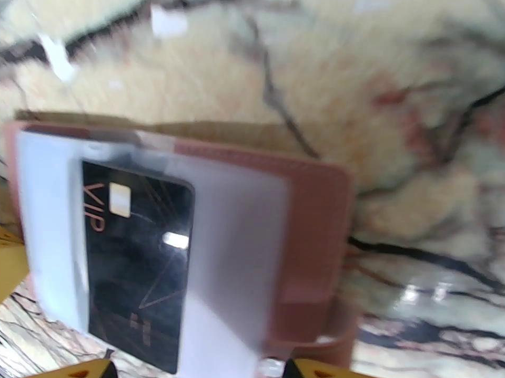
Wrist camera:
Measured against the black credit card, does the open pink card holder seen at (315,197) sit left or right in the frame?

right

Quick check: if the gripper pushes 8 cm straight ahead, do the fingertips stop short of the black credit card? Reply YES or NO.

NO

